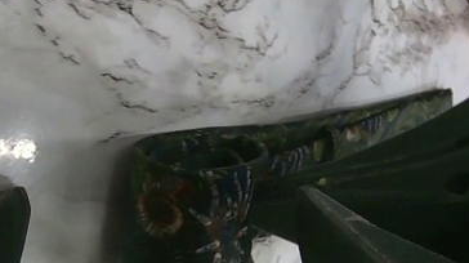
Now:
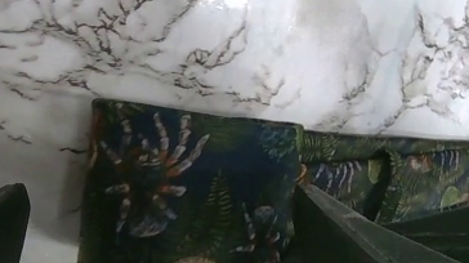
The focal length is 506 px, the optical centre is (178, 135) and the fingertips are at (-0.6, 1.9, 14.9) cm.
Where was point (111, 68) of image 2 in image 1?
out of view
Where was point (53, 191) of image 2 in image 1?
[89, 118]
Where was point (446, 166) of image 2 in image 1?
[372, 131]
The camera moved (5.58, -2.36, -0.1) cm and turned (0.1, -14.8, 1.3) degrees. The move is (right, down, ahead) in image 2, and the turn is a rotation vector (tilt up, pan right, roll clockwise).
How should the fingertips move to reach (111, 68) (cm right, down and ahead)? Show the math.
Same point in image 1: out of view, so can't triangulate
Depth ≈ 16.6 cm
Right of the camera = (x - centre x) · depth / focal length = (111 - 178) · 16.6 / 506 = -2.2 cm
Down from the camera = (y - centre y) · depth / focal length = (68 - 135) · 16.6 / 506 = -2.2 cm
From the fingertips = (right, down, depth) - fingertips = (-2.2, -2.2, 16.6) - (-0.6, 1.9, 14.9) = (-1.6, -4.1, 1.7) cm
Between the fingers? no
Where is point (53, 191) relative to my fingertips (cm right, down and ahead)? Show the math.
Same point in image 1: (89, 118)
Lens distortion: small
With the camera's turn undone = (89, 118) rotated by (-0.1, 14.8, -1.3) degrees = (220, 120)
Parallax in x = 220 - 53 = 167 px
Pixels from centre = 220 - 178 = 42 px
Depth = (focal length · move right - pixels from centre · move ahead) / parallax = (506 · 5.58 - 42 · (-0.1)) / 167 = (2823.48 - (-4.2)) / 167 = 2827.68 / 167 = 16.9 cm
Right of the camera = (x - centre x) · depth / focal length = (53 - 178) · 16.9 / 506 = -4.2 cm
Down from the camera = (y - centre y) · depth / focal length = (191 - 135) · 16.9 / 506 = 1.9 cm
From the fingertips = (right, down, depth) - fingertips = (-4.2, 1.9, 16.9) - (-0.6, 1.9, 14.9) = (-3.6, 0.0, 2.0) cm
Between the fingers? maybe
